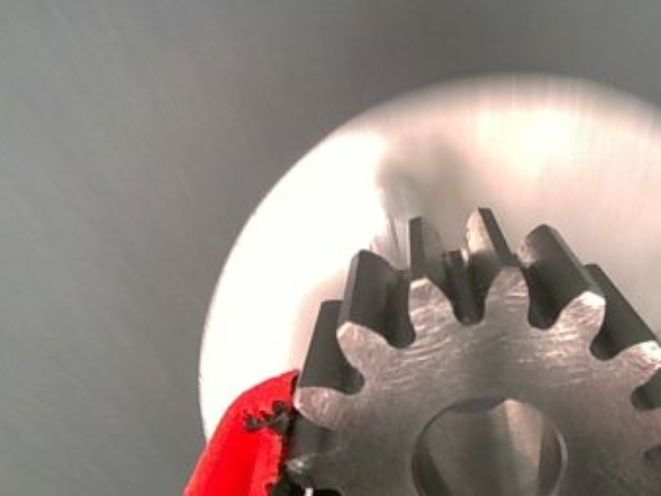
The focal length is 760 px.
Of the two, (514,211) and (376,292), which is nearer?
(376,292)

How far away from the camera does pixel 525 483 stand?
83 millimetres

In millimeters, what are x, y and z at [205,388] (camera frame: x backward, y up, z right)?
(-175, -31, -28)

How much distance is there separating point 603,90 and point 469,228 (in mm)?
92

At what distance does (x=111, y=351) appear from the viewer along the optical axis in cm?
17.2

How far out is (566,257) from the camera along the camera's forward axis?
0.08 m

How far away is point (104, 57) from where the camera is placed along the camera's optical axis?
0.16 meters

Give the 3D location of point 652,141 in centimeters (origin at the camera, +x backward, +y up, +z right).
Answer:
(-15.6, 2.3, 6.9)

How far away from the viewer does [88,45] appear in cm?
15.6

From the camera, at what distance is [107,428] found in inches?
6.97

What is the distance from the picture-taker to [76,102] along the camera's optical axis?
159mm

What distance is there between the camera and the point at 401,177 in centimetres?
15.8

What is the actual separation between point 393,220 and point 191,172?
0.144 feet

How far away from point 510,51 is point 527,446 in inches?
3.95

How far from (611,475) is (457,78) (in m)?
0.10

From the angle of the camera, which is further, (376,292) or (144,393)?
(144,393)
